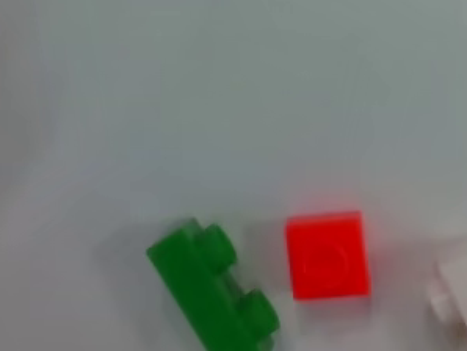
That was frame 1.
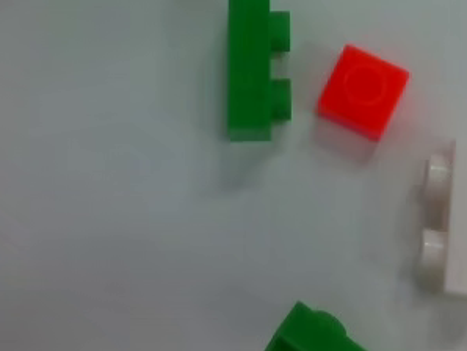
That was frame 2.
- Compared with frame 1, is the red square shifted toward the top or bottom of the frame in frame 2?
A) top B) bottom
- A
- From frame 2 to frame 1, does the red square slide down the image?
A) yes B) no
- A
